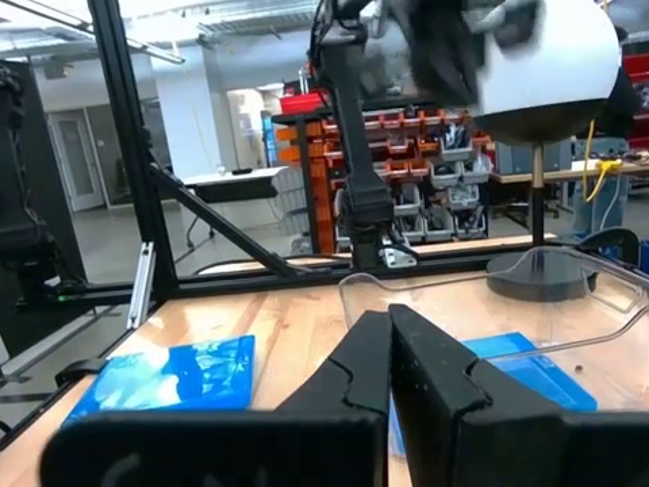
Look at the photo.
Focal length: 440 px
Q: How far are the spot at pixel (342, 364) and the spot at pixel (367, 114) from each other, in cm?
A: 225.3 centimetres.
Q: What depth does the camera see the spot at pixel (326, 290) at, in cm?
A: 72.7 centimetres.
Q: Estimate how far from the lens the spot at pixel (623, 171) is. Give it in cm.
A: 208.2 centimetres.
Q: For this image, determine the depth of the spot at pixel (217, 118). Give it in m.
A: 4.698 metres.
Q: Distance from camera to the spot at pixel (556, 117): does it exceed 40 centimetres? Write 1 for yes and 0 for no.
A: 1
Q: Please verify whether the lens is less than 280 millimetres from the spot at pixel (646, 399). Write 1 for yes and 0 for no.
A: 0
